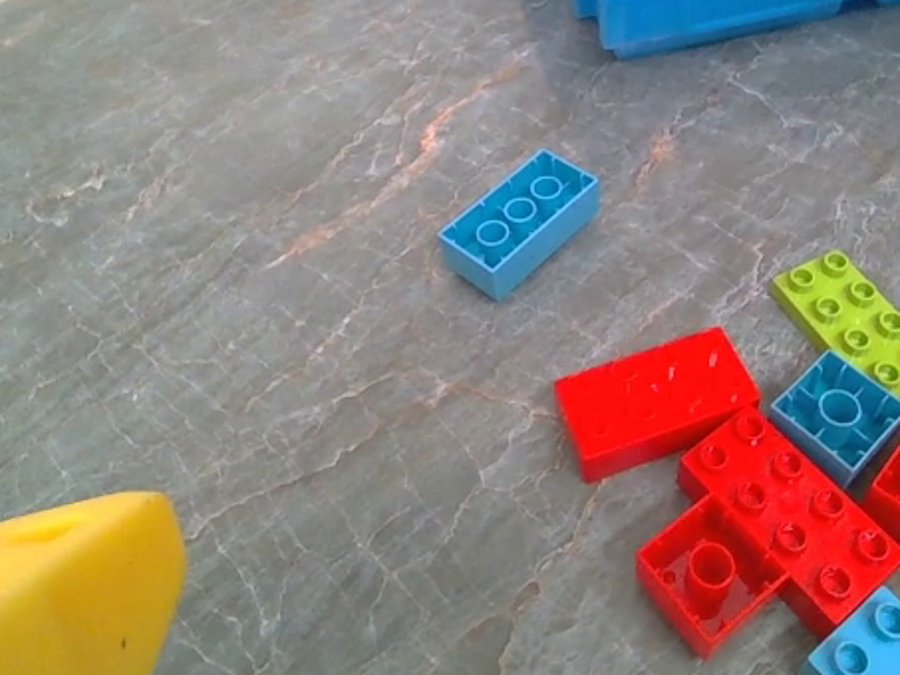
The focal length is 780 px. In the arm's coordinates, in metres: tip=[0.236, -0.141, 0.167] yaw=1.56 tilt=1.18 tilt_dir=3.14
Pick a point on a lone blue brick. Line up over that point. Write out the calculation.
Lone blue brick: at (517, 223)
Going straight down, the gripper lands: below the picture
Gap right in the picture ≈ -0.024 m
Gap up in the picture ≈ 0.178 m
Picture right, in the arm's axes = (cos(yaw), sin(yaw)) = (cos(1.56), sin(1.56)) = (0.011, 1.000)
Picture up, in the arm's axes = (-sin(yaw), cos(yaw)) = (-1.000, 0.011)
Move = gap right · picture right + gap up · picture up = -0.024 · (0.011, 1.000) + 0.178 · (-1.000, 0.011) = (-0.178, -0.022) m
New position = tip + move = (0.236, -0.141) + (-0.178, -0.022) = (0.058, -0.163) m
Distance to move = √((-0.178)² + (-0.022)²) = 0.179 m
Lined up to begin with (within 0.02 m)? 0.179 ≥ 0.02, so no
